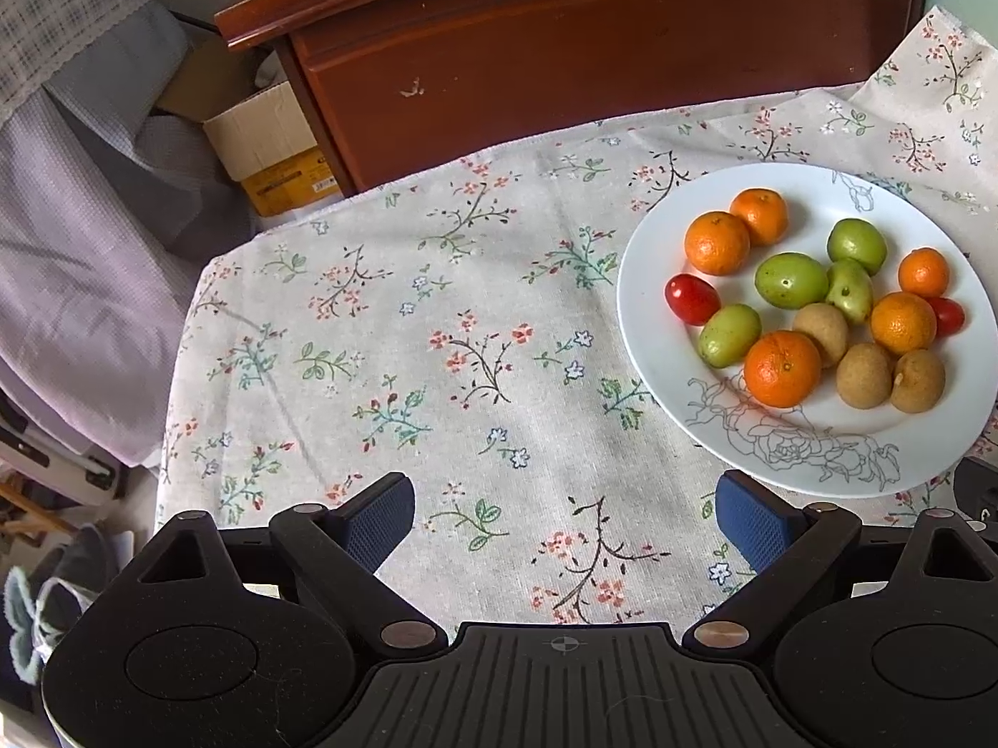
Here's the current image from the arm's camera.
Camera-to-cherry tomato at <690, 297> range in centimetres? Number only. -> 23.5
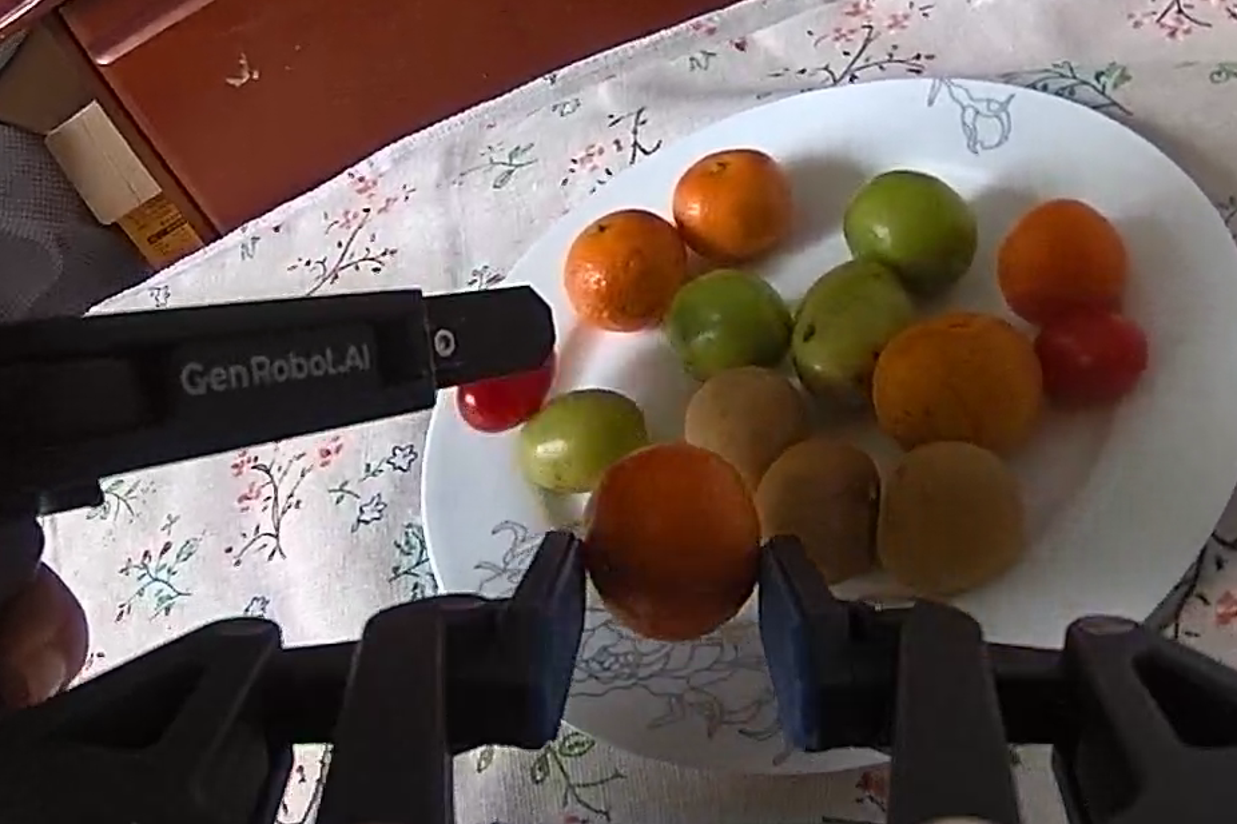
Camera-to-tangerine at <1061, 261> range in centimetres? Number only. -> 20.3
